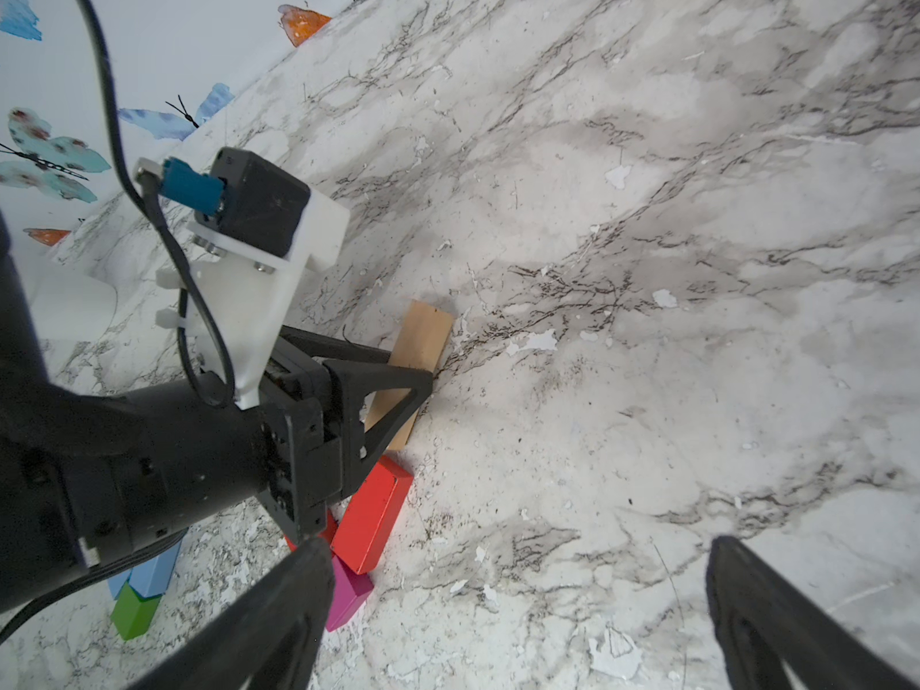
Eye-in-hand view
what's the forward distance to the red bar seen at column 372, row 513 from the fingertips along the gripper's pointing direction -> 0.107 meters
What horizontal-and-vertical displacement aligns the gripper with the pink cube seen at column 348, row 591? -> left: 0.099 meters / down: 0.144 meters
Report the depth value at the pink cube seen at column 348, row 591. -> 0.236 meters
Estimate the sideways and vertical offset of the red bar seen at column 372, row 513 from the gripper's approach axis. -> left: 0.086 meters / down: 0.108 meters
